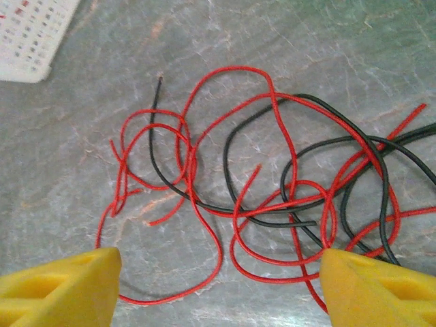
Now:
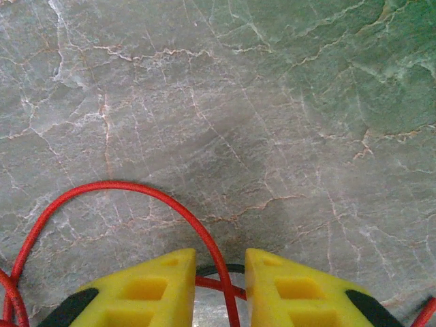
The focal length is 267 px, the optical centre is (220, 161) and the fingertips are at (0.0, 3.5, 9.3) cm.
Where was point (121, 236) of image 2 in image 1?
[233, 94]
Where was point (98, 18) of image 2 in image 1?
out of view
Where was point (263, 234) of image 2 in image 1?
[307, 82]
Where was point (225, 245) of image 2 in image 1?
[286, 91]
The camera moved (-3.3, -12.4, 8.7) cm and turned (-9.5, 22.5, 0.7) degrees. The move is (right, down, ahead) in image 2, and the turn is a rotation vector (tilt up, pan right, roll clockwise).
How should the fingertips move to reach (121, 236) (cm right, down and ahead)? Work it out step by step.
Match in image 1: (233, 94)
Lens distortion: small
With the camera's turn undone = (233, 94) rotated by (9.5, -22.5, -0.7) degrees = (120, 38)
Parallax in y = 38 - 236 = -198 px
Pixels from centre = 38 - 161 = -123 px
Depth = (focal length * move down - pixels from centre * move ahead) / parallax = (267 * (-12.4) - (-123) * 8.7) / (-198) = (-3310.8 - (-1070.1)) / (-198) = -2240.7 / (-198) = 11.3 cm
Right of the camera = (x - centre x) * depth / focal length = (121 - 220) * 11.3 / 267 = -4.2 cm
Down from the camera = (y - centre y) * depth / focal length = (236 - 161) * 11.3 / 267 = 3.2 cm
From the fingertips = (right, down, depth) - fingertips = (-4.2, 3.2, 11.3) - (0.0, 3.5, 9.3) = (-4.2, -0.3, 2.0) cm
Between the fingers? no
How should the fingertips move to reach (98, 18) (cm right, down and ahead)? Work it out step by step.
Match in image 1: out of view, so can't triangulate
Estimated depth: about 11.0 cm
Right of the camera = (x - centre x) * depth / focal length = (98 - 220) * 11.0 / 267 = -5.0 cm
Down from the camera = (y - centre y) * depth / focal length = (18 - 161) * 11.0 / 267 = -5.9 cm
From the fingertips = (right, down, depth) - fingertips = (-5.0, -5.9, 11.0) - (0.0, 3.5, 9.3) = (-5.0, -9.4, 1.7) cm
Between the fingers? no
